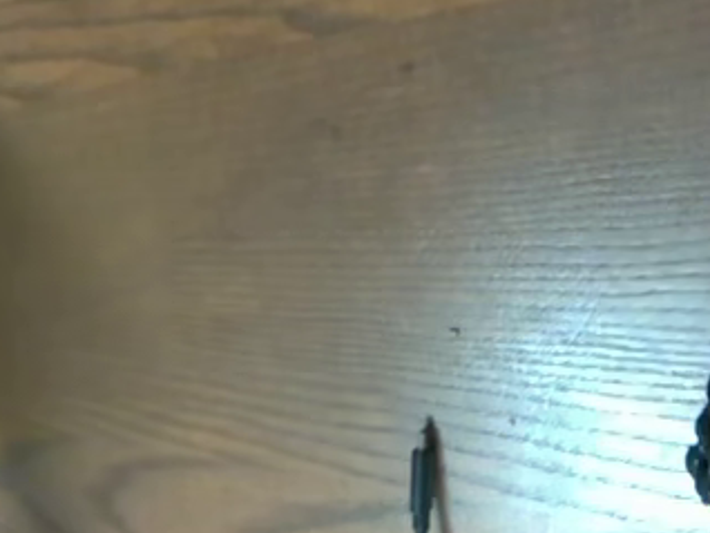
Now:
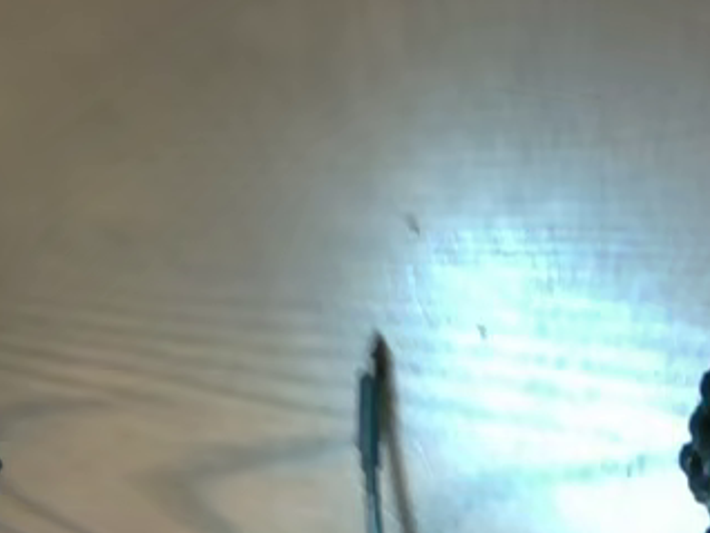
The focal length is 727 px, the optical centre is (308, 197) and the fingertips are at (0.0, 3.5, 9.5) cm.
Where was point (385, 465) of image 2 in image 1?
[433, 530]
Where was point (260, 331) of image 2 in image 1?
[336, 409]
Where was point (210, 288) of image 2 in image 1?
[298, 373]
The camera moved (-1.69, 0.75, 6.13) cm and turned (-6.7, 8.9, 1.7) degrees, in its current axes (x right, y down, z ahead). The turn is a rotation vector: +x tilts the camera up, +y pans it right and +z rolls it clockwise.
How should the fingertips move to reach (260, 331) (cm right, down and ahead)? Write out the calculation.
Match in image 1: (336, 409)
Lens distortion: small
Without the rotation = (336, 409) rotated by (6.7, -8.9, -1.7) degrees = (228, 321)
Shift in x = 228 - 260 = -32 px
Pixels from centre = 228 - 308 = -80 px
Depth = (focal length · move right - pixels from centre · move ahead) / shift = (727 · (-1.69) - (-80) · 6.13) / (-32) = (-1228.63 - (-490.4)) / (-32) = -738.23 / (-32) = 23.1 cm
Right of the camera = (x - centre x) · depth / focal length = (260 - 308) · 23.1 / 727 = -1.5 cm
Down from the camera = (y - centre y) · depth / focal length = (331 - 197) · 23.1 / 727 = 4.3 cm
Offset = (right, down, depth) - fingertips = (-1.5, 4.3, 23.1) - (0.0, 3.5, 9.5) = (-1.5, 0.8, 13.6) cm
Is that point where the fingertips would close? no
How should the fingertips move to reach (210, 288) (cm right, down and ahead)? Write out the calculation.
Match in image 1: (298, 373)
Lens distortion: small
Without the rotation = (298, 373) rotated by (6.7, -8.9, -1.7) degrees = (189, 289)
Shift in x = 189 - 210 = -21 px
Pixels from centre = 189 - 308 = -119 px
Depth = (focal length · move right - pixels from centre · move ahead) / shift = (727 · (-1.69) - (-119) · 6.13) / (-21) = (-1228.63 - (-729.47)) / (-21) = -499.16 / (-21) = 23.8 cm
Right of the camera = (x - centre x) · depth / focal length = (210 - 308) · 23.8 / 727 = -3.2 cm
Down from the camera = (y - centre y) · depth / focal length = (288 - 197) · 23.8 / 727 = 3.0 cm
Offset = (right, down, depth) - fingertips = (-3.2, 3.0, 23.8) - (0.0, 3.5, 9.5) = (-3.2, -0.5, 14.3) cm
Is that point where the fingertips would close? no
